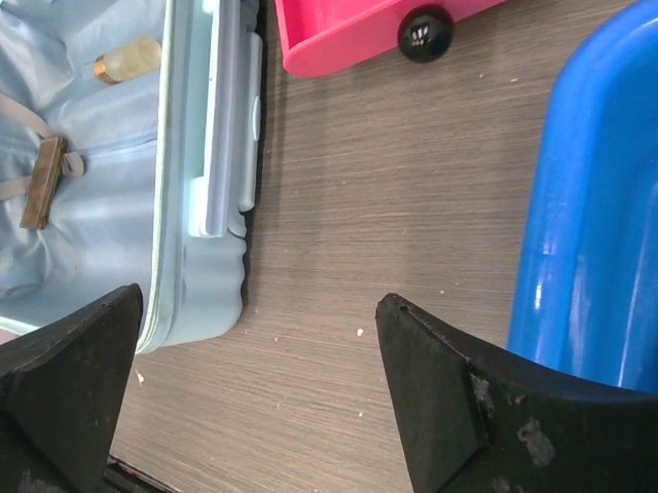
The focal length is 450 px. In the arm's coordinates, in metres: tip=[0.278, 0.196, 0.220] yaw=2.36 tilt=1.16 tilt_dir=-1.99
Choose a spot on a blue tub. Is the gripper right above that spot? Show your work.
Blue tub: at (607, 295)
Spot straight below the gripper: (449, 307)
Gap right in the picture ≈ 0.089 m
Gap up in the picture ≈ 0.005 m
Picture right, in the arm's axes = (cos(yaw), sin(yaw)) = (cos(2.36), sin(2.36)) = (-0.710, 0.704)
Picture up, in the arm's axes = (-sin(yaw), cos(yaw)) = (-0.704, -0.710)
Move = gap right × picture right + gap up × picture up = 0.089 × (-0.710, 0.704) + 0.005 × (-0.704, -0.710) = (-0.067, 0.059) m
New position = tip + move = (0.278, 0.196) + (-0.067, 0.059) = (0.211, 0.255) m
Length of the move = √((-0.067)² + 0.059²) = 0.089 m
Lined up (within 0.02 m)? 0.089 ≥ 0.02, so no
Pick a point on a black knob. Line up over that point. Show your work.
Black knob: at (428, 23)
Spot straight below the gripper: (449, 307)
Gap right in the picture ≈ 0.027 m, after correcting for the viewing angle (in raw pixels, the point is left of the landing spot)
Gap up in the picture ≈ 0.148 m
Picture right, in the arm's axes = (cos(yaw), sin(yaw)) = (cos(2.36), sin(2.36)) = (-0.710, 0.704)
Picture up, in the arm's axes = (-sin(yaw), cos(yaw)) = (-0.704, -0.710)
Move = gap right × picture right + gap up × picture up = 0.027 × (-0.710, 0.704) + 0.148 × (-0.704, -0.710) = (-0.123, -0.086) m
New position = tip + move = (0.278, 0.196) + (-0.123, -0.086) = (0.155, 0.110) m
Length of the move = √((-0.123)² + (-0.086)²) = 0.150 m
Lined up to begin with (within 0.02 m)? 0.150 ≥ 0.02, so no
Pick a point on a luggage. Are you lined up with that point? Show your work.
Luggage: at (143, 143)
Spot straight below the gripper: (449, 307)
Gap right in the picture ≈ -0.325 m
Gap up in the picture ≈ 0.190 m
Picture right, in the arm's axes = (cos(yaw), sin(yaw)) = (cos(2.36), sin(2.36)) = (-0.710, 0.704)
Picture up, in the arm's axes = (-sin(yaw), cos(yaw)) = (-0.704, -0.710)
Move = gap right × picture right + gap up × picture up = -0.325 × (-0.710, 0.704) + 0.190 × (-0.704, -0.710) = (0.097, -0.364) m
New position = tip + move = (0.278, 0.196) + (0.097, -0.364) = (0.375, -0.168) m
Length of the move = √(0.097² + (-0.364)²) = 0.377 m
Lined up (within 0.02 m)? 0.377 ≥ 0.02, so no
